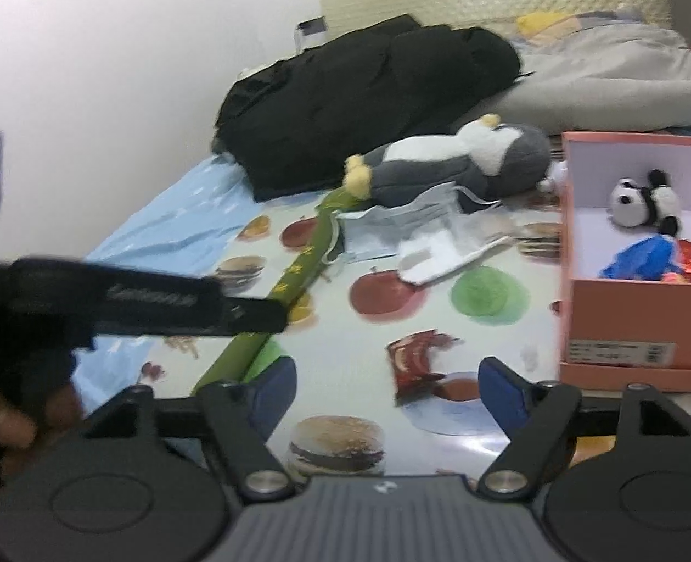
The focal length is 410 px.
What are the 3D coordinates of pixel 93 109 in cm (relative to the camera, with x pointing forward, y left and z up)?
(123.0, 97.9, 63.2)

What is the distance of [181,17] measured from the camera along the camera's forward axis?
155.0cm

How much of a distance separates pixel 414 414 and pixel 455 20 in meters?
1.993

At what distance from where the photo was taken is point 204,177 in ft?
3.574

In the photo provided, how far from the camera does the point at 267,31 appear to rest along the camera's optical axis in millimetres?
2105

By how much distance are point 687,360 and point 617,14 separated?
59.69 inches

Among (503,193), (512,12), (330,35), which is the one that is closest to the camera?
(503,193)

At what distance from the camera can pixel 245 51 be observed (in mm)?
2015

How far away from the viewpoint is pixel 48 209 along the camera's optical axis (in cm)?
112.0

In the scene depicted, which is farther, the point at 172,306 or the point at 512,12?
the point at 512,12

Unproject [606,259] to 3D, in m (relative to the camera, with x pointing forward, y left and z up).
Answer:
(0.427, -0.319, 0.025)

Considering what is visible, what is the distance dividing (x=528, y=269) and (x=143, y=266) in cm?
68.0

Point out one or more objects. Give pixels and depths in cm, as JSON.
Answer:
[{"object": "panda plush", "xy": [640, 199], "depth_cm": 42.0}]

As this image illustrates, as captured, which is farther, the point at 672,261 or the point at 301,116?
the point at 301,116

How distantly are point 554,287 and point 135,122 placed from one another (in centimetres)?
164.1

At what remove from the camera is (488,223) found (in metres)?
0.520

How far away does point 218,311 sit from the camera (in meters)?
0.164

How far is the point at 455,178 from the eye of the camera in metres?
0.550
